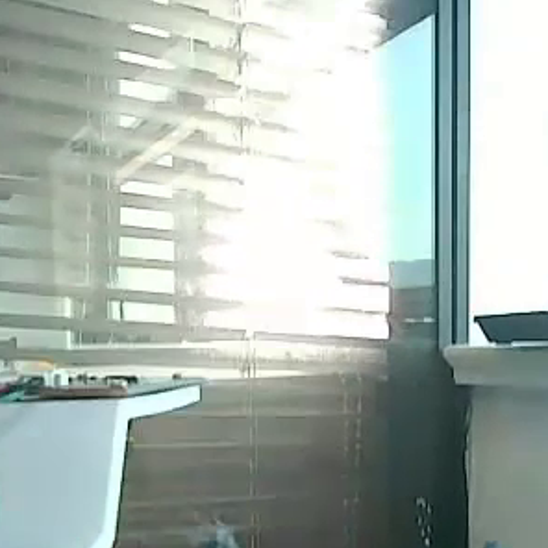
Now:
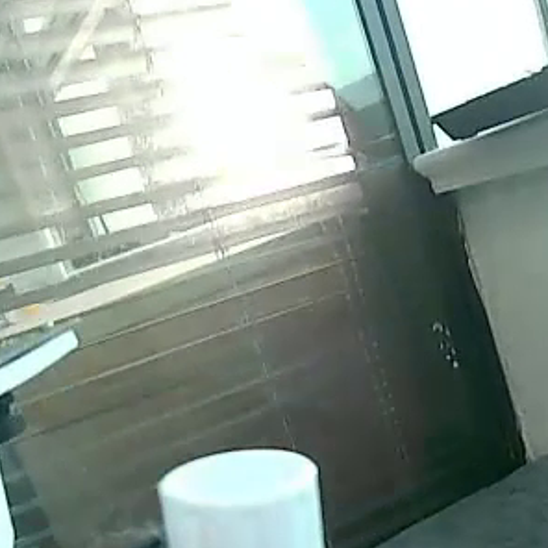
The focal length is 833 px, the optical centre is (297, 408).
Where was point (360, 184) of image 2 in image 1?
[387, 352]
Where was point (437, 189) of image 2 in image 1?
[458, 380]
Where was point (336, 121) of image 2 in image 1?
[382, 290]
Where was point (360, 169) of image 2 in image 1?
[392, 340]
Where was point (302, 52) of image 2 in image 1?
[375, 226]
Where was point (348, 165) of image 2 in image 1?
[383, 333]
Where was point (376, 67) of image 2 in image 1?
[435, 256]
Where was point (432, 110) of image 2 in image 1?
[475, 309]
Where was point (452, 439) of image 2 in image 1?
out of view
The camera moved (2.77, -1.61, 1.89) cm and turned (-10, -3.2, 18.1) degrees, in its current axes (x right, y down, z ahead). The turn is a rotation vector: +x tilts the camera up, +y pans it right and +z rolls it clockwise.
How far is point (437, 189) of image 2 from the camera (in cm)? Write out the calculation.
Match in image 1: (458, 380)
Lens distortion: small
With the camera's turn undone = (458, 380) rotated by (10, 3.2, -18.1) degrees = (470, 175)
Parallax in x = 470 − 437 = 33 px
Pixels from centre = 470 − 297 = 173 px
Depth = (focal length × move right − pixels from centre × move ahead) ÷ parallax = (833 × 2.77 − 173 × 1.89) ÷ 33 = (2307.41 − 326.97) ÷ 33 = 1980.44 ÷ 33 = 60.0 cm
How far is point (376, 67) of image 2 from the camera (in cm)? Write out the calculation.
Match in image 1: (435, 256)
Lens distortion: small
With the camera's turn undone = (435, 256) rotated by (10, 3.2, -18.1) degrees = (410, 53)
Parallax in x = 410 − 376 = 34 px
Pixels from centre = 410 − 297 = 113 px
Depth = (focal length × move right − pixels from centre × move ahead) ÷ parallax = (833 × 2.77 − 113 × 1.89) ÷ 34 = (2307.41 − 213.57) ÷ 34 = 2093.84 ÷ 34 = 61.6 cm
